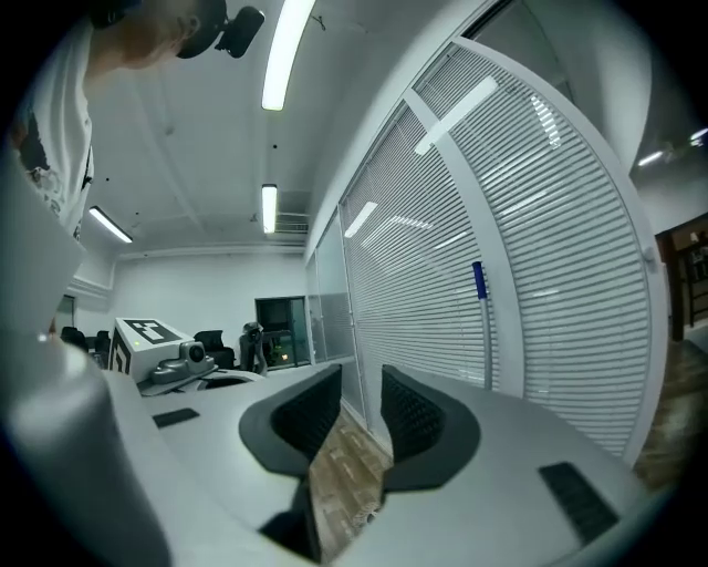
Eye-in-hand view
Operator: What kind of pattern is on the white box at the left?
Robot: It has black and white square marker patterns on its faces.
Operator: Tell me if the spot at pixel (362, 254) is beyond 10 feet from the camera.
Robot: no
Operator: At what distance from the camera does the spot at pixel (235, 229) appear, in feet?
Robot: The spot at pixel (235, 229) sits about 11.3 feet away.
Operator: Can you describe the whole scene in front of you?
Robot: You are in an office-like room with white walls, long ceiling lights and a wood-look floor. A glass partition with horizontal blinds runs along the right, with a pole leaning near it, and dark chairs and a white box with black markers are at the left. Your two dark gripper fingers are in the foreground, and part of a person is visible at the upper left.
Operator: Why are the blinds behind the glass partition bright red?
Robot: The blinds aren't red; they are white or pale grey.
Operator: How far off is the spot at pixel (233, 260) from whoever took this picture, in feet?
Robot: Its depth is about 11.5 feet.
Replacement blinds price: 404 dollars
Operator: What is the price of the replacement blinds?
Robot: 404 dollars
Operator: closer to camera: the mop handle @ (485, 331) or the spot at pixel (266, 198)?
Robot: That's the mop handle @ (485, 331).
